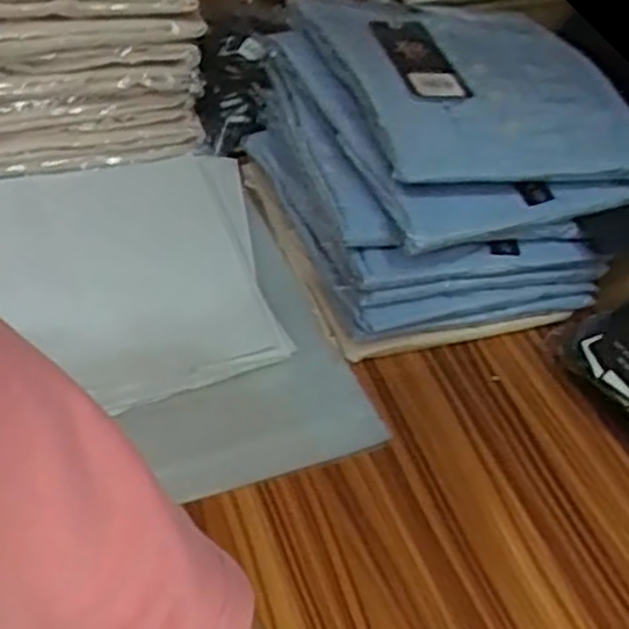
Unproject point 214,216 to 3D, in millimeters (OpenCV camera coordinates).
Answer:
(-95, -91, 715)

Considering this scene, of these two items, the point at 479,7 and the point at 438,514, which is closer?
the point at 438,514

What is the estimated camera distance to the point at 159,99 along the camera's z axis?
0.724 m

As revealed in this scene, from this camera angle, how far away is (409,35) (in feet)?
2.107

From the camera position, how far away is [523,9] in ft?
2.607

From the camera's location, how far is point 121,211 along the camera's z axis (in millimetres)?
723

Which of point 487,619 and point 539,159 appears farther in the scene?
point 539,159

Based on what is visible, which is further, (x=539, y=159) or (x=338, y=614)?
(x=539, y=159)

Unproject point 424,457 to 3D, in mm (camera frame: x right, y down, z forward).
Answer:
(80, 106, 560)

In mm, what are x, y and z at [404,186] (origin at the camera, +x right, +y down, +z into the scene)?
(58, -83, 513)

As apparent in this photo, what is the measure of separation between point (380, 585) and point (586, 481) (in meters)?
0.183

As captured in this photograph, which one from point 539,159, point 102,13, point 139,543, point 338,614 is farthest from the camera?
point 102,13

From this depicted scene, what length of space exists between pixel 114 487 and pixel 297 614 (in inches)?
10.38

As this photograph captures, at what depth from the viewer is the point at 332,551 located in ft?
1.604

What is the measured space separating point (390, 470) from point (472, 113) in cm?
26.0

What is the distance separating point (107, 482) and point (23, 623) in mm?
49

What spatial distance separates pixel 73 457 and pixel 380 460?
1.128ft

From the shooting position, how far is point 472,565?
1.664 feet

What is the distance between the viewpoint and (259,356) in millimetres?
576

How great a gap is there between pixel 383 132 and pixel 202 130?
294 mm

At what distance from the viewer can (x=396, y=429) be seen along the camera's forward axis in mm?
567

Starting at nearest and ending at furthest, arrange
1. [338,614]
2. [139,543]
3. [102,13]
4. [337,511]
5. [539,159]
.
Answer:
[139,543], [338,614], [337,511], [539,159], [102,13]

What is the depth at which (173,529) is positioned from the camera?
251mm
